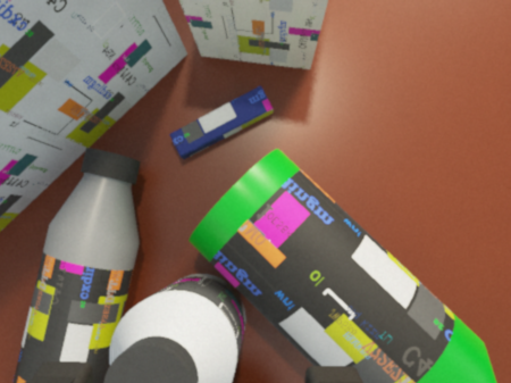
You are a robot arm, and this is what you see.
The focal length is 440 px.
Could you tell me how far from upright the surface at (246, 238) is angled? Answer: 74 deg
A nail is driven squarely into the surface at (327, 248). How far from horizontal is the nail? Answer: 68 deg
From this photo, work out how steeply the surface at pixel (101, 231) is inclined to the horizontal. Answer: 35 deg
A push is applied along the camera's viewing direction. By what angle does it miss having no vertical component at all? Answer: 85 deg
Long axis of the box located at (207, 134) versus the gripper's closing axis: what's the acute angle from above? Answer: 28 deg
